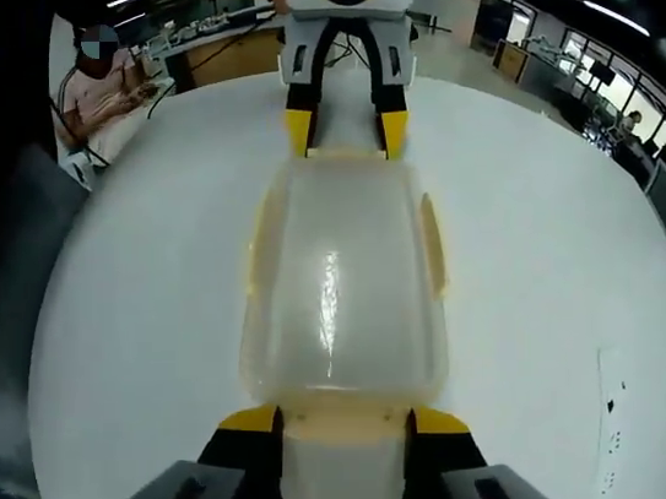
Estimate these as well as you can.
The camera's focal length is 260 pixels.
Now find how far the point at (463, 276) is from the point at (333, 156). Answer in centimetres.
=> About 13.8 cm.
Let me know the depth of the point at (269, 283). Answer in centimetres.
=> About 14.9 cm.
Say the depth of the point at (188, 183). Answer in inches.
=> About 8.2 in.
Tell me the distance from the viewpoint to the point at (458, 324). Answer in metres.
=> About 0.135 m.
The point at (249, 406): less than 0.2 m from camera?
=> Yep.
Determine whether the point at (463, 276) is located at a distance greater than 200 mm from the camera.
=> Nope.
